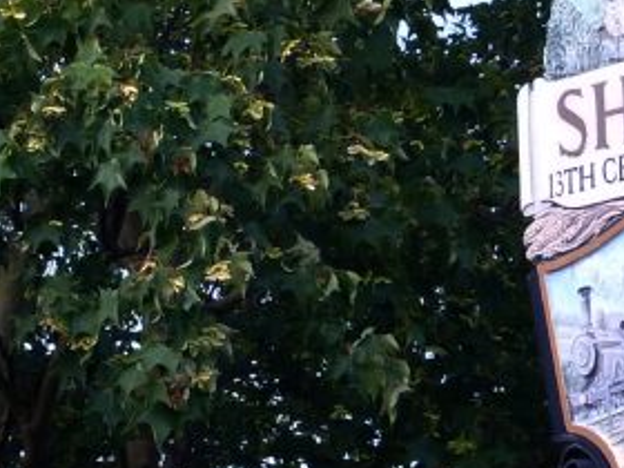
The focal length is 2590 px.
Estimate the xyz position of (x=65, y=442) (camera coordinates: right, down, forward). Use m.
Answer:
(-1.26, 1.07, 13.26)

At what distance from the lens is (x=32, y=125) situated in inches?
382

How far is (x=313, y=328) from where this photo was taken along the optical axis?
10155 mm

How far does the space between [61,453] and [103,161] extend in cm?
390

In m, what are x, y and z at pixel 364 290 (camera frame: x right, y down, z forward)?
(0.21, 0.23, 10.72)

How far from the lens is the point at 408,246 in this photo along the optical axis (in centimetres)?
1156

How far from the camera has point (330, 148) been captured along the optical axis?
10423mm

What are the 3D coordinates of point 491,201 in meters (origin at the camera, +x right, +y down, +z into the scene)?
(0.80, -0.15, 11.77)

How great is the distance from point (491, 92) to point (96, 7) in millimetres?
2127

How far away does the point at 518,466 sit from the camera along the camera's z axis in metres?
11.4

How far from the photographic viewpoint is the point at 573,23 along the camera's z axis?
29.6ft

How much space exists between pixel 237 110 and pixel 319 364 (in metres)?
1.68

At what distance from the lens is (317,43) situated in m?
10.3

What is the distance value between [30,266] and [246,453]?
90.8 inches

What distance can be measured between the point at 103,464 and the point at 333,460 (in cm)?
227

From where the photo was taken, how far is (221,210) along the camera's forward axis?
9.62 meters

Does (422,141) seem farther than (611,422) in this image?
Yes

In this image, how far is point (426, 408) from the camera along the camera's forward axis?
38.2 ft

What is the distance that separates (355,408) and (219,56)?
2.03 meters

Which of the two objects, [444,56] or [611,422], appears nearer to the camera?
[611,422]
